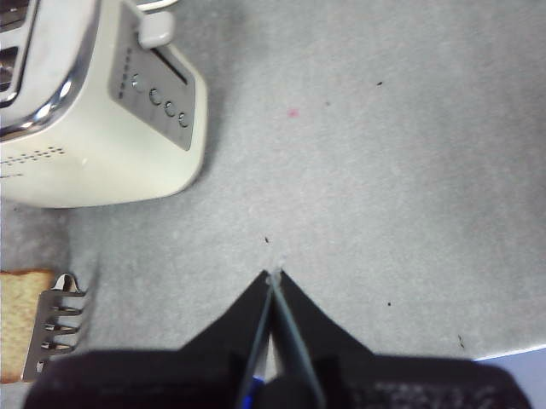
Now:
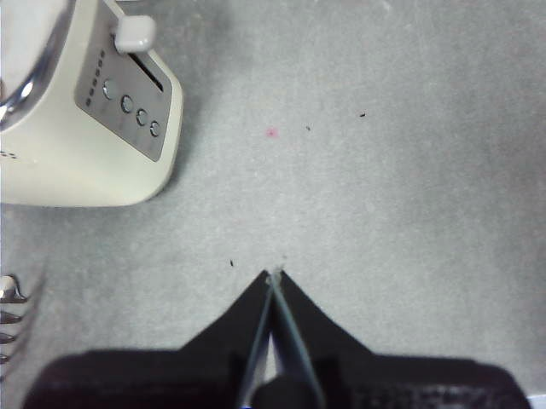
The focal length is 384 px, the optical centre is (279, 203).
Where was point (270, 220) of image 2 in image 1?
[299, 195]
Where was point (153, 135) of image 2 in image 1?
[183, 125]
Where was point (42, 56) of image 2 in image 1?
[76, 56]
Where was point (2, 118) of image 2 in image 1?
[47, 115]
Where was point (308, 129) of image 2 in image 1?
[327, 104]
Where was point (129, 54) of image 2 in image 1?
[152, 50]
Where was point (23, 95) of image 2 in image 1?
[62, 94]
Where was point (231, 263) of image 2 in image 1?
[266, 240]
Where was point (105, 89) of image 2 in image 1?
[134, 83]
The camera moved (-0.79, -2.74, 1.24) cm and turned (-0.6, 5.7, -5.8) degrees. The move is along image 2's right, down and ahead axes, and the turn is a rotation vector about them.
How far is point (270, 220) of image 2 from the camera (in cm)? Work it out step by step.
In image 1: (299, 195)
Lens distortion: small
Corrected for the turn = (299, 195) rotated by (0.6, -5.7, 5.8) degrees = (262, 191)
Parallax in y = 191 − 220 = -29 px
Pixels from centre = 191 − 203 = -12 px
Depth = (focal length × move down − pixels from centre × move ahead) / parallax = (384 × (-2.74) − (-12) × 1.24) / (-29) = (-1052.16 − (-14.88)) / (-29) = -1037.28 / (-29) = 35.8 cm
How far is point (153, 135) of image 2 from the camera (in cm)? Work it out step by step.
In image 1: (183, 125)
Lens distortion: small
Corrected for the turn = (183, 125) rotated by (0.6, -5.7, 5.8) degrees = (150, 107)
Parallax in y = 107 − 135 = -28 px
Pixels from centre = 107 − 203 = -96 px
Depth = (focal length × move down − pixels from centre × move ahead) / parallax = (384 × (-2.74) − (-96) × 1.24) / (-28) = (-1052.16 − (-119.04)) / (-28) = -933.12 / (-28) = 33.3 cm
